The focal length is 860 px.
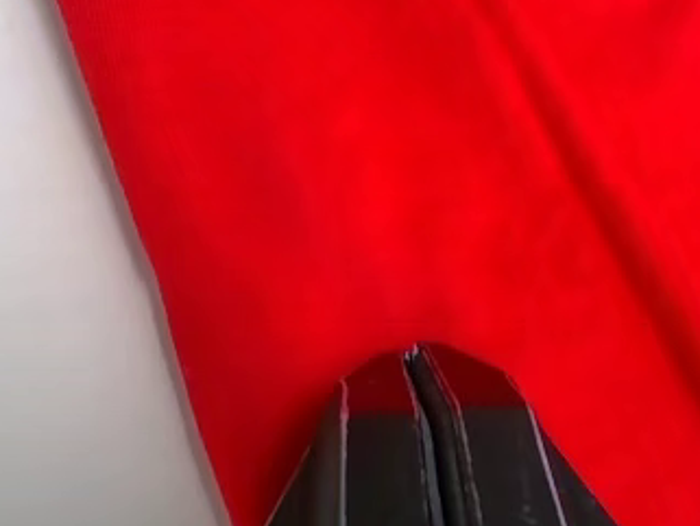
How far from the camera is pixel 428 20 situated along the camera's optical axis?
11.1 cm

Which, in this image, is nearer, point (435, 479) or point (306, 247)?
point (435, 479)

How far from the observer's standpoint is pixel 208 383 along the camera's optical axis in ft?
0.301

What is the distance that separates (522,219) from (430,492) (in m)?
0.046

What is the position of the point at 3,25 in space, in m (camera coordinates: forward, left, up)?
(0.104, 0.042, 0.029)

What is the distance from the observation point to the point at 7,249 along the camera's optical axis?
0.313ft

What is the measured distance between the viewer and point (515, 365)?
0.317 ft

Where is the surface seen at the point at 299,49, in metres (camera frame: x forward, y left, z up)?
(0.106, 0.006, 0.026)

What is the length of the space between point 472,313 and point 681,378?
0.026 metres

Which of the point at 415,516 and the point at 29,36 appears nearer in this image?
the point at 415,516

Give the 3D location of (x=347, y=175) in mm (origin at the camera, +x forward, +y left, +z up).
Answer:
(102, 0, 10)

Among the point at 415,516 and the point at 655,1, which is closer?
the point at 415,516

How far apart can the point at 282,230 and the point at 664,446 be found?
0.050 meters

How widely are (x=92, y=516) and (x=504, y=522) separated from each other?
46mm

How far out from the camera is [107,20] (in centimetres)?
10.3

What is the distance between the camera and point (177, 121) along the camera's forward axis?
100mm

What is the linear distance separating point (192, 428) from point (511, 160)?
0.050 metres

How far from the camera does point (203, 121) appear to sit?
0.331 feet

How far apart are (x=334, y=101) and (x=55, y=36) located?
1.35 inches

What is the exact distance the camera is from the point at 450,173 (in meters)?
0.105

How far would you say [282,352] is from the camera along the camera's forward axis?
3.67 inches
